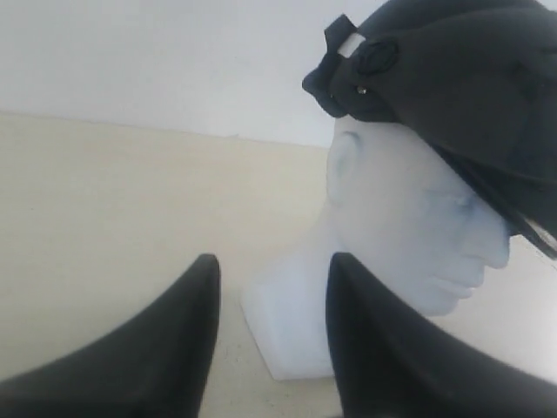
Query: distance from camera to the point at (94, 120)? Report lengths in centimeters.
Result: approximately 71.9 cm
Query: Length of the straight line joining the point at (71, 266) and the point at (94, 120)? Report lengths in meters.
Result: approximately 0.323 m
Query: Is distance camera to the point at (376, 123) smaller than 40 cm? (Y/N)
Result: Y
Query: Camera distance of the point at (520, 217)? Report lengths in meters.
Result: approximately 0.273 m
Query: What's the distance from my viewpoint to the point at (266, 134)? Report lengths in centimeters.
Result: approximately 86.4 cm
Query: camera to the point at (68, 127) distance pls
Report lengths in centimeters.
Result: approximately 68.4 cm
